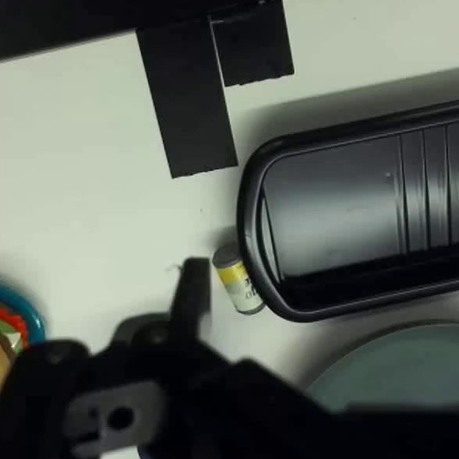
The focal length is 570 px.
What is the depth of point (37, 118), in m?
0.396
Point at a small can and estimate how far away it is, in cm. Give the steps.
Position in the image: (227, 262)
Edge pixels: (222, 247), (251, 314)
Size in pixels = √((251 − 222)² + (314 − 247)²) = 73 px
Physical size ≈ 5.7 cm
Depth = focal length × physical size / size in pixels = 570 × 5.7 / 73 = 44.5 cm
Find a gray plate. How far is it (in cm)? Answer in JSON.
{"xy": [439, 363], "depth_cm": 51.2}
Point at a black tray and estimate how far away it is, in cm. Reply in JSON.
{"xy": [400, 205], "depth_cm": 44.5}
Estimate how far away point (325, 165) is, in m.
0.425
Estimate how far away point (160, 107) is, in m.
0.402
